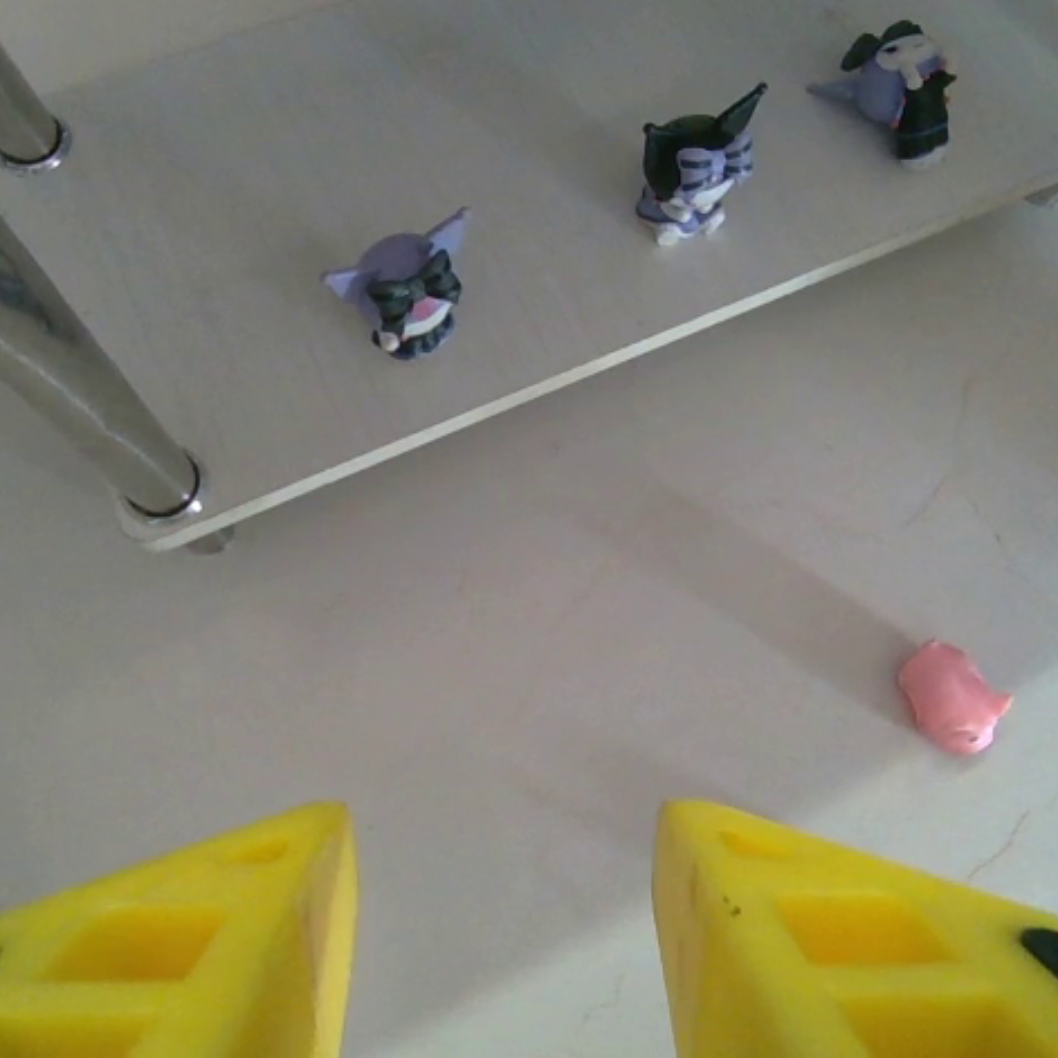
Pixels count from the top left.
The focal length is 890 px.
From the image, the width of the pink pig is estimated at 4.4 cm.
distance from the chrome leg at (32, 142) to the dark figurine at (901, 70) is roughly 35.0 cm
